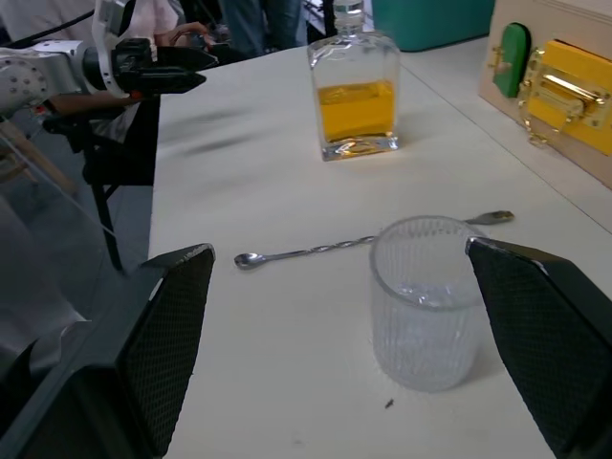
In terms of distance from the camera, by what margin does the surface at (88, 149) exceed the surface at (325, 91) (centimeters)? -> 67.0 cm.
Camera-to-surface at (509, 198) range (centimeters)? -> 35.8 cm.
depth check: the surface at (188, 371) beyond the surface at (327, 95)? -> No.
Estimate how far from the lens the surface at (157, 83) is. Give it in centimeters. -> 42.9 cm.
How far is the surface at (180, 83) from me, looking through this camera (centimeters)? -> 42.9 cm.
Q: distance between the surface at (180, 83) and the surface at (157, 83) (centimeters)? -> 2.7 cm.
